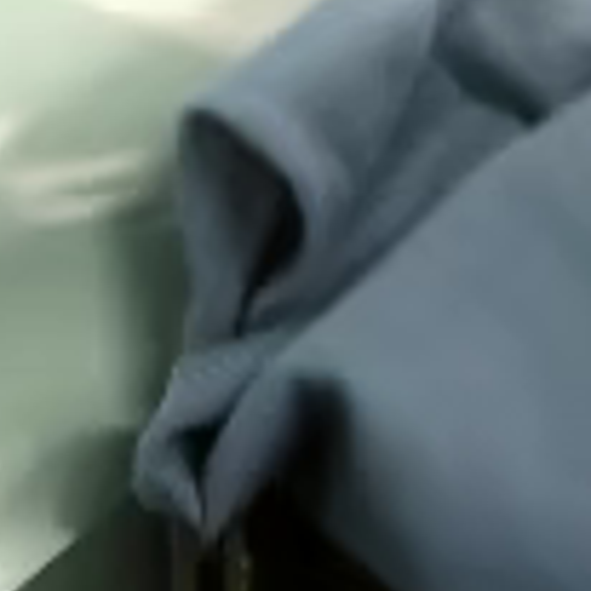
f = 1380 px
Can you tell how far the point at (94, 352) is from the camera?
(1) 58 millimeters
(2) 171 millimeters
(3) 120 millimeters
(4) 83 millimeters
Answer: (2)
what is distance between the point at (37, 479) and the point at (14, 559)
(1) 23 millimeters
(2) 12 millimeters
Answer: (2)
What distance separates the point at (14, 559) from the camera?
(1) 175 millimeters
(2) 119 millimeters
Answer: (1)
